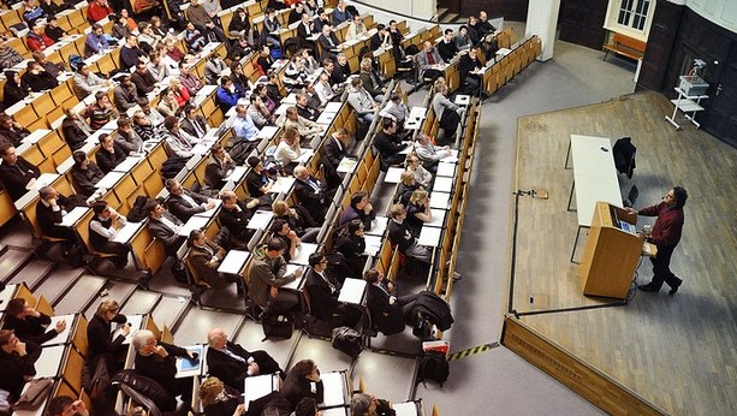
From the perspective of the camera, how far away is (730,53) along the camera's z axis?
934cm

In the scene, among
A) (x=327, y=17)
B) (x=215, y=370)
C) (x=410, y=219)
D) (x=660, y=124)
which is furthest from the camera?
(x=327, y=17)

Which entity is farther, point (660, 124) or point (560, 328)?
point (660, 124)

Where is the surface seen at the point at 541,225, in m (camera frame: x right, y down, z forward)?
(2.38, 0.24, 7.68)

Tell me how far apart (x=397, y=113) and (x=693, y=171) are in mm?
4755

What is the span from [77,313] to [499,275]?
4.74 meters

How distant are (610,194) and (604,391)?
8.96ft

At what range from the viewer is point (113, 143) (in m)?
7.53

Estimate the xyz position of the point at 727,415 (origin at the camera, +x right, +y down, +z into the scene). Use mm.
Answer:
(3293, 1901, 5122)

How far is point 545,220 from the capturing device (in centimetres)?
777

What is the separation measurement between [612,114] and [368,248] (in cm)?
661

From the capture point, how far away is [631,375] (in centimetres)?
550

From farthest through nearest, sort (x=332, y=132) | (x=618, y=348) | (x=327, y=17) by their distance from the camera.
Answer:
(x=327, y=17) > (x=332, y=132) > (x=618, y=348)

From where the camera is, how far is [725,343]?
5831mm

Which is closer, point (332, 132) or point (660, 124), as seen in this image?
point (332, 132)

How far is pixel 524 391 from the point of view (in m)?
5.55

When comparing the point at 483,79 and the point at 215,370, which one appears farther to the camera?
the point at 483,79

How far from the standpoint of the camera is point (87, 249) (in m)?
6.38

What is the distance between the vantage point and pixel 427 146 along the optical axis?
319 inches

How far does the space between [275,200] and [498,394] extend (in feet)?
11.1

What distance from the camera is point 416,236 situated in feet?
22.6

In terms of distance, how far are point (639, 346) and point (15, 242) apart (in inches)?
291

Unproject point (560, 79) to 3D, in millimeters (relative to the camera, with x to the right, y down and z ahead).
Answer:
(4268, -2842, 12379)
